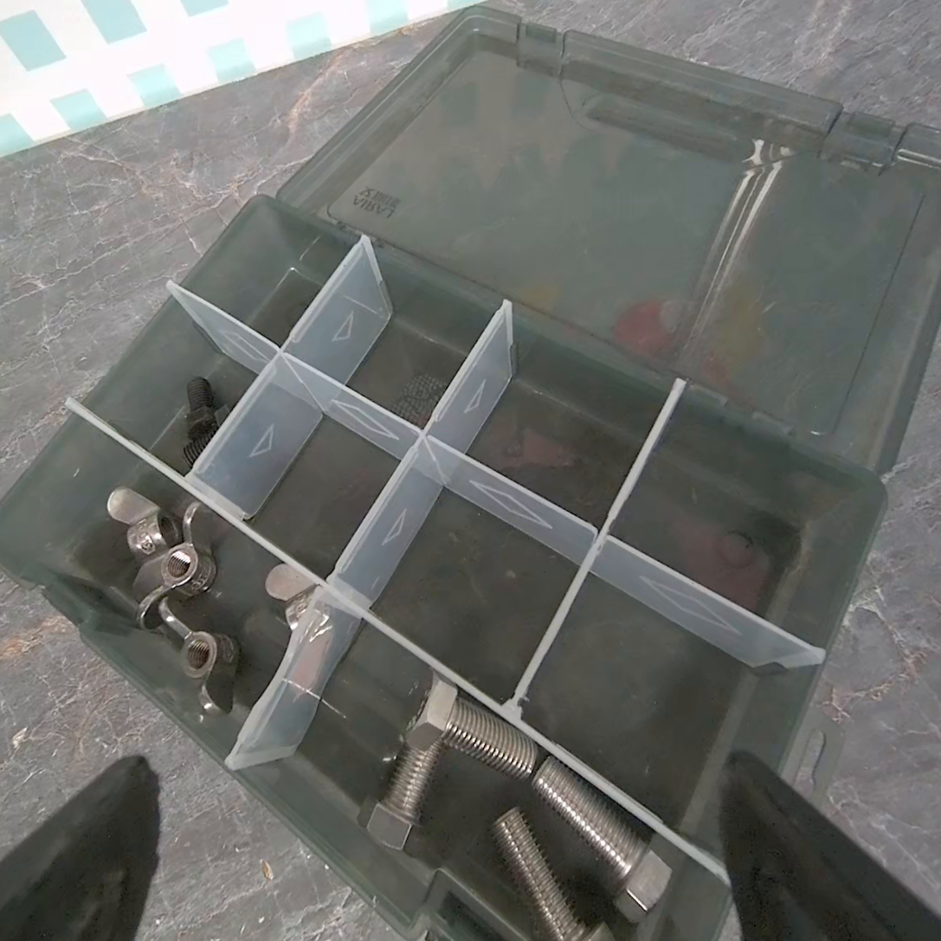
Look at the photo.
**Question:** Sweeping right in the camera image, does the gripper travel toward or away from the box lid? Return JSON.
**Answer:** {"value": "toward"}

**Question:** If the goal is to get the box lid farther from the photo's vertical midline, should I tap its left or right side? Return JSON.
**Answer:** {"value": "left"}

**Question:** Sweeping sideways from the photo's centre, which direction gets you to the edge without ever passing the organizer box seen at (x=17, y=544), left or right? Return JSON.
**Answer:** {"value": "right"}

